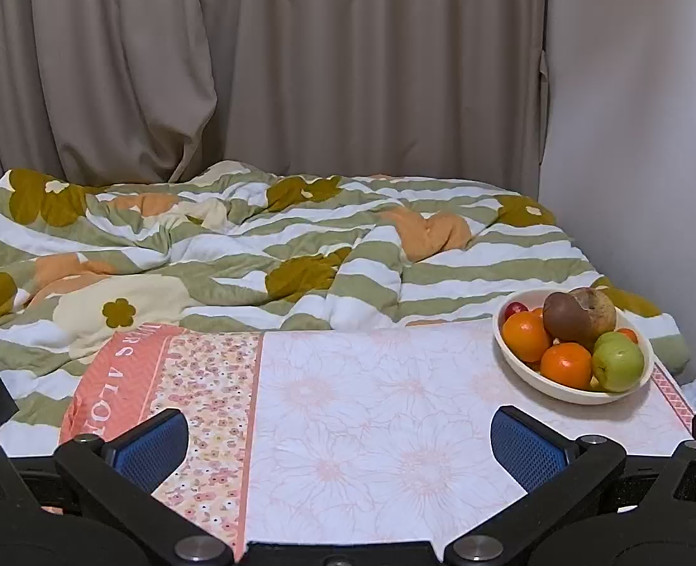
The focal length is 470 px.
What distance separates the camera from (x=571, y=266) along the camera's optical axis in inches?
40.06

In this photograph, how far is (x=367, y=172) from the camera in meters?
1.628

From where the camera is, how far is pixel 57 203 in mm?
1033

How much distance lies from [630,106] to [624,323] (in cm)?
80.6

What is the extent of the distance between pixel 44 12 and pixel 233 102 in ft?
2.374

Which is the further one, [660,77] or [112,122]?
[112,122]

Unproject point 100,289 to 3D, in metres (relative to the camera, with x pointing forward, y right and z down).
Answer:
(0.864, -0.500, 0.008)

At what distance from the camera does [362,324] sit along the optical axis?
822mm

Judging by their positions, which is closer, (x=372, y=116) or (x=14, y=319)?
(x=14, y=319)

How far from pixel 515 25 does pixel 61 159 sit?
5.177ft

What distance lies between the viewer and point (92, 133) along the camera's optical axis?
1.315m

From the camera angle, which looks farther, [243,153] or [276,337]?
[243,153]

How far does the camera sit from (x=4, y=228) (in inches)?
38.49

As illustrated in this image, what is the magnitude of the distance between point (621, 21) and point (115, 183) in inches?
62.96

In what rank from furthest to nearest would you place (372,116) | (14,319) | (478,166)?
(478,166), (372,116), (14,319)

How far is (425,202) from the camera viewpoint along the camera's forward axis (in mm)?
1324

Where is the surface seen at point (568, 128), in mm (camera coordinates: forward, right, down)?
(1316, 690, -489)

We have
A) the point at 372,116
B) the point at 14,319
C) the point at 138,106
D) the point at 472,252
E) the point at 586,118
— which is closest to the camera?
the point at 14,319

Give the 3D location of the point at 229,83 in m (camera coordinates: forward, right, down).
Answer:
(1.389, -0.374, -0.642)

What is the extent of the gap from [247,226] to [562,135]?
1009 millimetres

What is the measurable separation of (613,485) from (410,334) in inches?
18.03

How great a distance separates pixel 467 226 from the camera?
3.793 ft

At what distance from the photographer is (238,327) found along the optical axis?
2.761 ft
